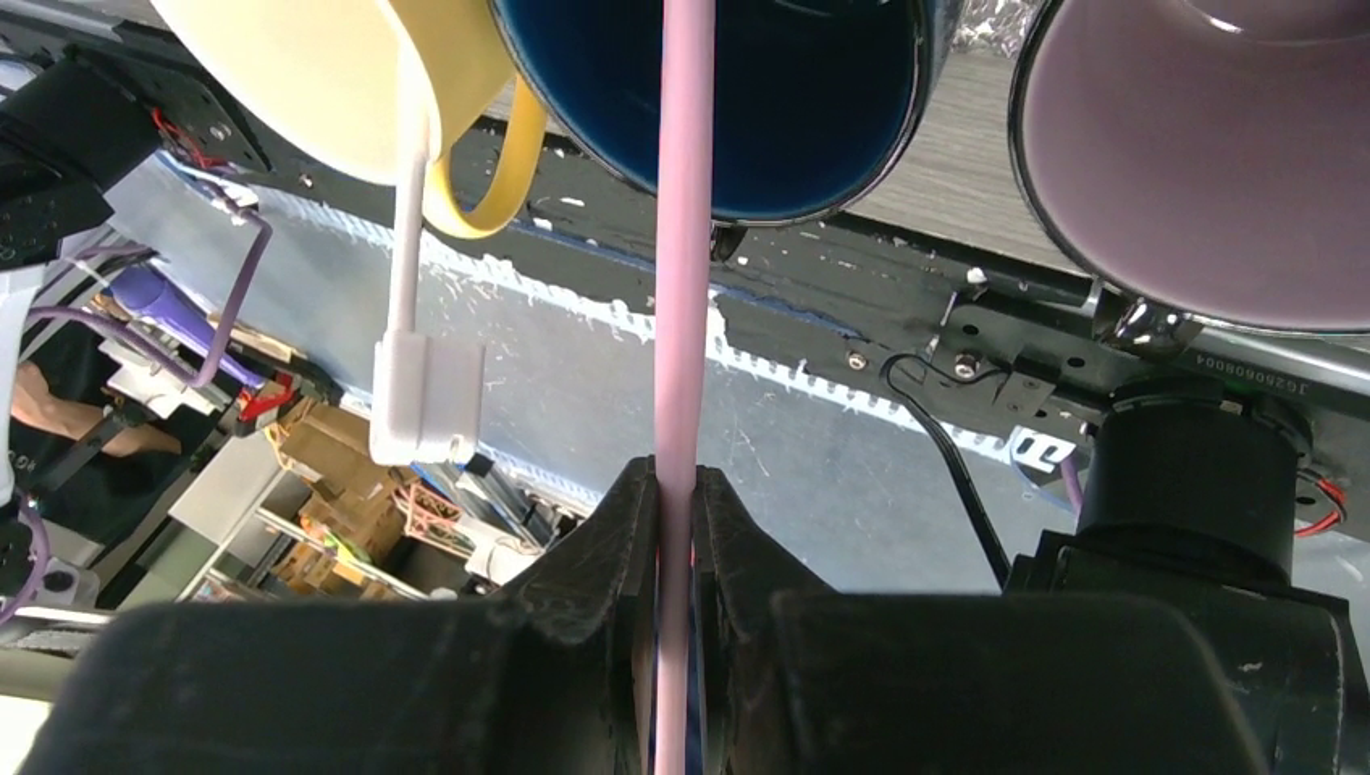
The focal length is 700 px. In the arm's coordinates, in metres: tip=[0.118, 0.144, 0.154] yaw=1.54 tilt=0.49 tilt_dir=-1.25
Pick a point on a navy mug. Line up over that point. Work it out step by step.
Navy mug: at (824, 63)
Going straight down, the gripper lands at: (890, 81)
Error right in the picture ≈ -0.012 m
Error up in the picture ≈ 0.027 m
Picture right, in the arm's axes = (cos(yaw), sin(yaw)) = (cos(1.54), sin(1.54)) = (0.031, 1.000)
Picture up, in the arm's axes = (-sin(yaw), cos(yaw)) = (-1.000, 0.031)
Move = error right * picture right + error up * picture up = -0.012 * (0.031, 1.000) + 0.027 * (-1.000, 0.031) = (-0.027, -0.011) m
Goal = tip + move = (0.118, 0.144) + (-0.027, -0.011) = (0.091, 0.133) m
Length of the move = sqrt((-0.027)^2 + (-0.011)^2) = 0.029 m
Lined up before the move (within 0.02 m)? 0.029 >= 0.02, so no
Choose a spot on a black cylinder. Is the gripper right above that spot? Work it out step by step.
Black cylinder: at (1196, 467)
Going straight down, the gripper lands at: (890, 81)
Error right in the picture ≈ 0.140 m
Error up in the picture ≈ -0.075 m
Picture right, in the arm's axes = (cos(yaw), sin(yaw)) = (cos(1.54), sin(1.54)) = (0.031, 1.000)
Picture up, in the arm's axes = (-sin(yaw), cos(yaw)) = (-1.000, 0.031)
Move = error right * picture right + error up * picture up = 0.140 * (0.031, 1.000) + (-0.075) * (-1.000, 0.031) = (0.079, 0.138) m
Goal = tip + move = (0.118, 0.144) + (0.079, 0.138) = (0.197, 0.282) m
Length of the move = sqrt(0.079^2 + 0.138^2) = 0.159 m
Lined up (within 0.02 m)? 0.159 >= 0.02, so no
